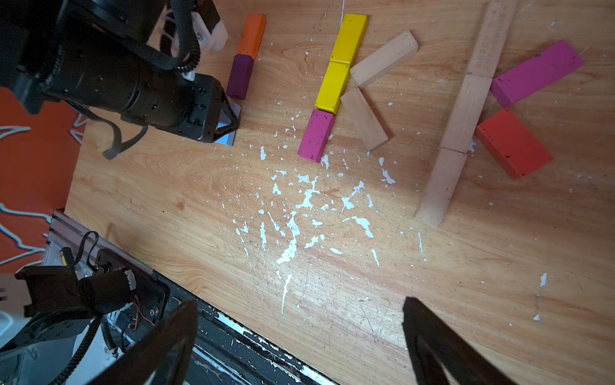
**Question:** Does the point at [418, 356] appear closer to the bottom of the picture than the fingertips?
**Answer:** Yes.

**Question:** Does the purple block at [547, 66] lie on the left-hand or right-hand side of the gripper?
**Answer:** Should be right.

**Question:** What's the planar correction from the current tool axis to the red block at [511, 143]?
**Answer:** It's 0.201 meters right and 0.031 meters up in the gripper's frame.

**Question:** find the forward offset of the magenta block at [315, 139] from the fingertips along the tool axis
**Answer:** Around 0.215 meters to go.

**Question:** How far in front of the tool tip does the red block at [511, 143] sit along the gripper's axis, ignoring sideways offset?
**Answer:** Close to 0.143 meters.

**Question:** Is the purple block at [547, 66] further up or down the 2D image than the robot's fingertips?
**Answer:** The purple block at [547, 66] is further up in the 2D image.

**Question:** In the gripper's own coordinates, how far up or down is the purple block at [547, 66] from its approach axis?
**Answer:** Go 0.093 meters up.

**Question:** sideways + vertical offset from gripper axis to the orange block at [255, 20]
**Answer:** You'd move 0.076 meters left and 0.155 meters up.

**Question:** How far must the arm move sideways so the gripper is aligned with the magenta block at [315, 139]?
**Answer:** Maybe 0.015 meters right.

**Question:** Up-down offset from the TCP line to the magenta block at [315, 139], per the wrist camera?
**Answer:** About 0.015 meters up.

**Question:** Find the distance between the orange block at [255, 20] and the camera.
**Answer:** About 0.335 meters from the camera.

